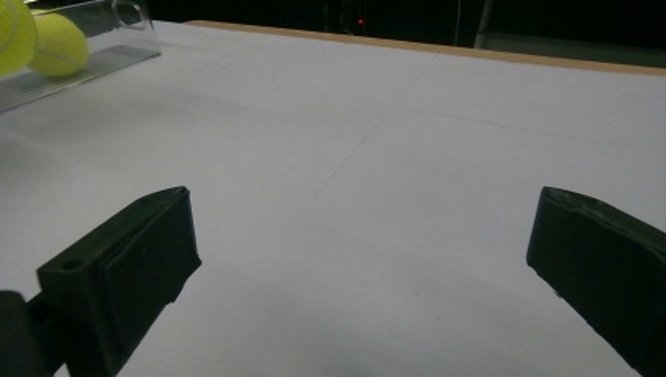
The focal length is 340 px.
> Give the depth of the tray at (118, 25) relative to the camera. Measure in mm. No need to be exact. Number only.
377
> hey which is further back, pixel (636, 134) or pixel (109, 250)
pixel (636, 134)
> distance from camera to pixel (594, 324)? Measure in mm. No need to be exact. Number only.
74
